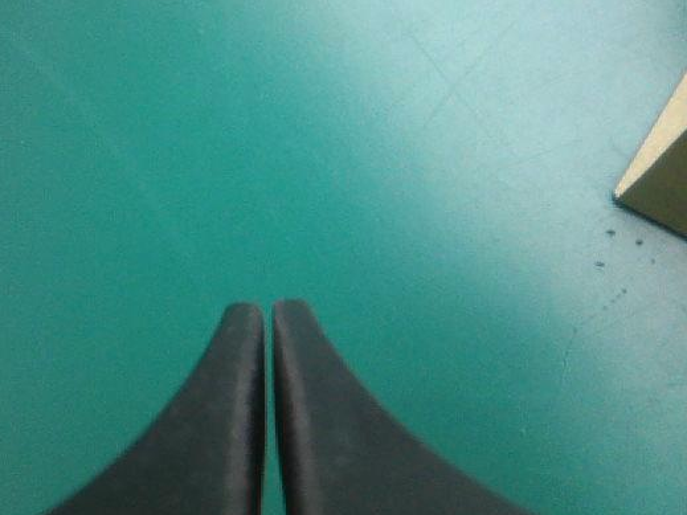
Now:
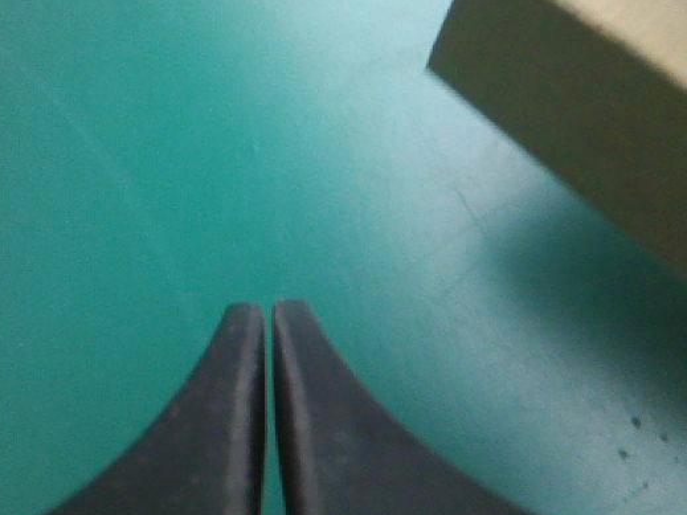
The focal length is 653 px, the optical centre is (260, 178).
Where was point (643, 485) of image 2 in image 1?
[635, 299]
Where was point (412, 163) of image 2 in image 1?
[370, 17]
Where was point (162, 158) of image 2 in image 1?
[113, 58]
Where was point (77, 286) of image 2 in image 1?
[52, 202]
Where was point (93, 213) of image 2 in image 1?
[54, 127]
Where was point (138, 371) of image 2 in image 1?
[125, 274]
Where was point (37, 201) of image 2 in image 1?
out of view
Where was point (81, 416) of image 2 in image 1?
[78, 325]
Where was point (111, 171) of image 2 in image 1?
[65, 81]
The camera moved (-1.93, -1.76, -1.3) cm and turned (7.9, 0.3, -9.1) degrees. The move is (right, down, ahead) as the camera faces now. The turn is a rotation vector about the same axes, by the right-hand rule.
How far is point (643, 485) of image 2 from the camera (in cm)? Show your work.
Match in image 1: (635, 299)
Lens distortion: small
Corrected for the turn = (635, 299) rotated by (-7.9, -0.3, 9.1) degrees = (614, 455)
Shift in y = 455 - 485 = -30 px
Pixels from centre = 455 - 178 = 277 px
Depth = (focal length * move down - pixels from centre * move ahead) / shift = (653 * (-1.76) - 277 * (-1.3)) / (-30) = (-1149.28 - (-360.1)) / (-30) = -789.18 / (-30) = 26.3 cm
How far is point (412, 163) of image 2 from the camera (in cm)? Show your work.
Match in image 1: (370, 17)
Lens distortion: small
Corrected for the turn = (370, 17) rotated by (-7.9, -0.3, 9.1) degrees = (381, 128)
Shift in y = 128 - 163 = -35 px
Pixels from centre = 128 - 178 = -50 px
Depth = (focal length * move down - pixels from centre * move ahead) / shift = (653 * (-1.76) - (-50) * (-1.3)) / (-35) = (-1149.28 - 65) / (-35) = -1214.28 / (-35) = 34.7 cm
